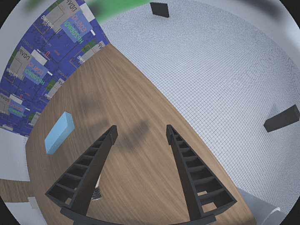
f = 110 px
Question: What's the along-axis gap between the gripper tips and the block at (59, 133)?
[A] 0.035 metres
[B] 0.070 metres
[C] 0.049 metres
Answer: [B]

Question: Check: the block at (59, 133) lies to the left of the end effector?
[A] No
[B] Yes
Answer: [B]

